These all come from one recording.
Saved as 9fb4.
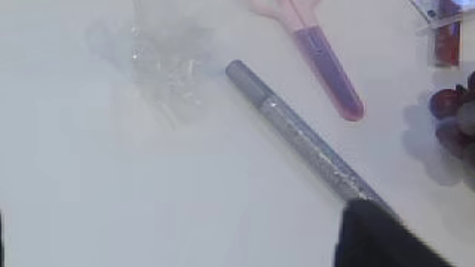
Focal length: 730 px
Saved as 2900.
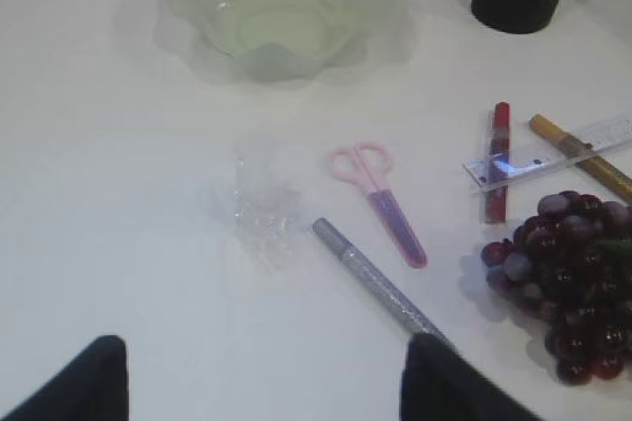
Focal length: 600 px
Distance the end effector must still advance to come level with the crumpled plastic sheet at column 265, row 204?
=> 33.0 cm
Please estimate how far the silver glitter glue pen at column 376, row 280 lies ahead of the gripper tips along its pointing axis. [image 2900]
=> 26.0 cm
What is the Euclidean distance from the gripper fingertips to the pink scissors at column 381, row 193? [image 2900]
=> 35.6 cm
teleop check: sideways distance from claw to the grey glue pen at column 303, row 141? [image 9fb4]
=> 7.8 cm right
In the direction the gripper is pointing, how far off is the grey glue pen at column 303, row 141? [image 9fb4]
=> 25.8 cm
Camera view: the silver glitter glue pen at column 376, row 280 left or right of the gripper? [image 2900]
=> right
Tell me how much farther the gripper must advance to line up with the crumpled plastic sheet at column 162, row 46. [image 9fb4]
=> 32.8 cm
